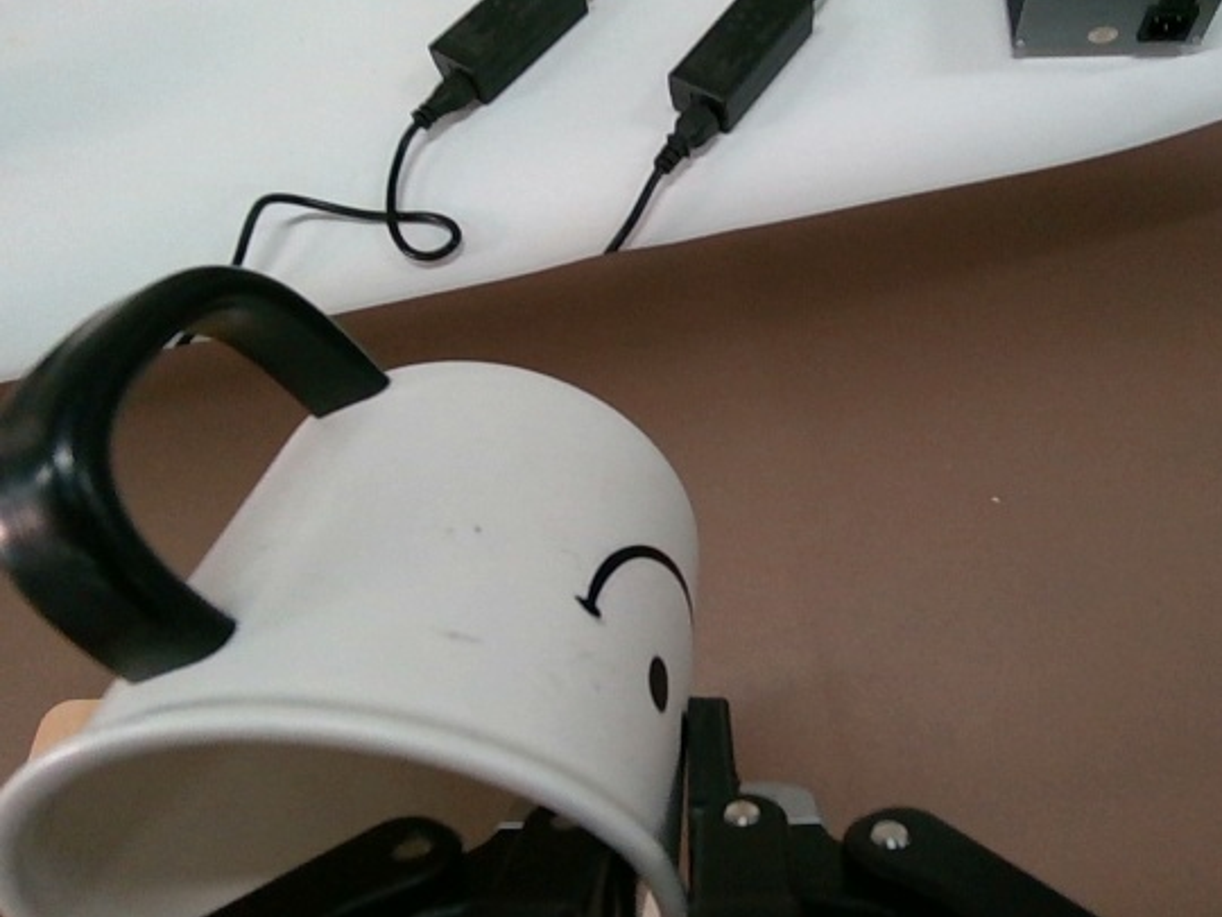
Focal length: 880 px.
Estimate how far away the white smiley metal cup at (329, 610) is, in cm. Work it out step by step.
Actual size ≈ 9.1 cm
Edges: (39, 610), (691, 610)
Size in pixels = 691 - 39 = 652 px
Distance from the camera = focal length × actual size / size in pixels = 880 × 9.1 / 652 = 12.3 cm
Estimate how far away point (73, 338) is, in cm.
11.0
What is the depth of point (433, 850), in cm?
10.9
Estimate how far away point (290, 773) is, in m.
0.155
